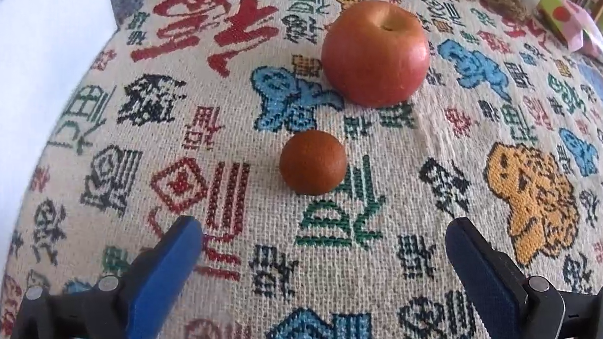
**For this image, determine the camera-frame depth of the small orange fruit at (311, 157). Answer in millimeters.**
137mm

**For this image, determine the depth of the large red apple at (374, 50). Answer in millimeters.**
162mm

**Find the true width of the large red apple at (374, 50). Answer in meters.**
0.064m

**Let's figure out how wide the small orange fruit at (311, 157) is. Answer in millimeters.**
31mm

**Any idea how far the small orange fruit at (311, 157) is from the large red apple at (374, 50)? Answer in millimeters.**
70mm

